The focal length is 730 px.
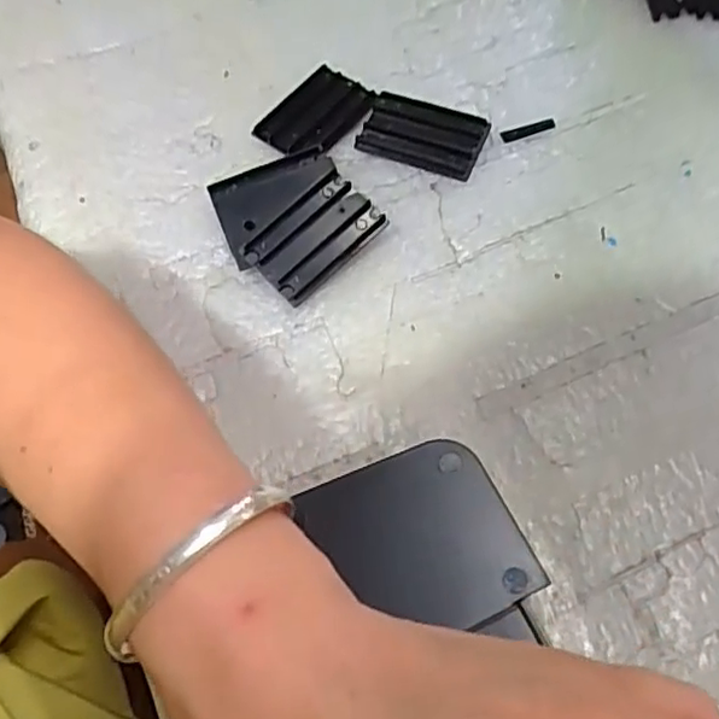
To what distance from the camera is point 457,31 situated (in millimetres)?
376

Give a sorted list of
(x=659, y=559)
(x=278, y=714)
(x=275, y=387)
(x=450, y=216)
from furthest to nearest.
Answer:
(x=450, y=216), (x=275, y=387), (x=659, y=559), (x=278, y=714)

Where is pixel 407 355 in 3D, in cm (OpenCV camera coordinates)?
(1.9, -0.2, 29.7)

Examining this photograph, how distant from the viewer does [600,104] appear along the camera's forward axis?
347mm

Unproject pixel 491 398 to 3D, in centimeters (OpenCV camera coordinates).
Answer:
(5.1, 1.5, 28.6)

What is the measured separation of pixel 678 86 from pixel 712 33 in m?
0.045

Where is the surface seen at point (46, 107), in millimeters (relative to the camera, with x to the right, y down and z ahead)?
(-155, -125, 364)

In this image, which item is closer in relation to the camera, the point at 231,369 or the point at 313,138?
the point at 231,369

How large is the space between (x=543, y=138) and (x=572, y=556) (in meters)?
0.192

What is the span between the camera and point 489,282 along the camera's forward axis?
12.21 inches

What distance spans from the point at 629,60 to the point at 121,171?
25.1 cm

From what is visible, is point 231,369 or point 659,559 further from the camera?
point 231,369

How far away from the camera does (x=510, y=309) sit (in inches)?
11.96

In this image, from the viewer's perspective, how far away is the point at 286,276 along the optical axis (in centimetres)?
30.8

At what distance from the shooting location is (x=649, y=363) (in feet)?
0.942

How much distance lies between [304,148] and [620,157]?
0.472 ft

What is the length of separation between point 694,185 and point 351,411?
0.184 meters

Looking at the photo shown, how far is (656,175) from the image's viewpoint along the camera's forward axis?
32.8 centimetres

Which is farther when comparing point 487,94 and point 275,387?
point 487,94

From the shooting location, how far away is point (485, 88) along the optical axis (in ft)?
1.178

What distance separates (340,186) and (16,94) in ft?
0.598

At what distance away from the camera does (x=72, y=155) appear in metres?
0.346

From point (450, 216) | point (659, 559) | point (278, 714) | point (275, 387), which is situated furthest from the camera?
point (450, 216)
